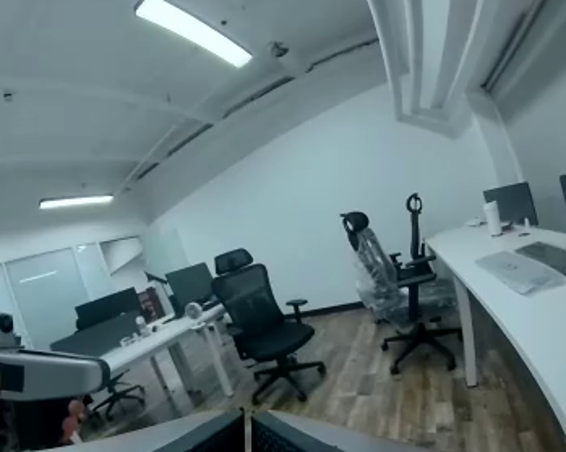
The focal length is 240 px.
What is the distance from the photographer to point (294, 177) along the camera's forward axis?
3.33 metres

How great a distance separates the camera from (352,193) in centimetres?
300.8

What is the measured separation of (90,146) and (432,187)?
14.893 feet

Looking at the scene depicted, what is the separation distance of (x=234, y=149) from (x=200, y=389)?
10.770 ft

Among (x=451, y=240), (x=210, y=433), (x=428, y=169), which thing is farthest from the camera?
(x=428, y=169)

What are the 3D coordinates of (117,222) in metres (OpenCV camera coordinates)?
(-3.164, -0.206, 4.196)

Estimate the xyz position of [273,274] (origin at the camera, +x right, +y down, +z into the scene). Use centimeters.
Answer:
(-13.4, 70.1, 353.1)

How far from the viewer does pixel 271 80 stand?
11.481 feet

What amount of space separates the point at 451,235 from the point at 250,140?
2.82 meters

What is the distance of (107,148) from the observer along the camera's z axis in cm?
338.4

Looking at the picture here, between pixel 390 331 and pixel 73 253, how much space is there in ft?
15.48

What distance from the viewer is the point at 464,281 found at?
805 millimetres

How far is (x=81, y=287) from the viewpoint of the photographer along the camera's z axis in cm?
317.4

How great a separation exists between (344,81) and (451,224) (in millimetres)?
2061

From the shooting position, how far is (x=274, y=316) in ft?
6.37

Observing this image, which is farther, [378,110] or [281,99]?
[281,99]

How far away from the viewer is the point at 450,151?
2514 mm

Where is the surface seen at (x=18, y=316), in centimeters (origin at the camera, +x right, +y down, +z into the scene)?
(-372.9, 103.1, 213.9)

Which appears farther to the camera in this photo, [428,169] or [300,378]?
[428,169]

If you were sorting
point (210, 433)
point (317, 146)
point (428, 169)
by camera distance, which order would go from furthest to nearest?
point (317, 146)
point (428, 169)
point (210, 433)

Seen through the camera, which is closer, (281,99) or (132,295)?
(132,295)

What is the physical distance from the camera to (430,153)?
2609 mm

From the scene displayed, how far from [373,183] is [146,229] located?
13.828ft
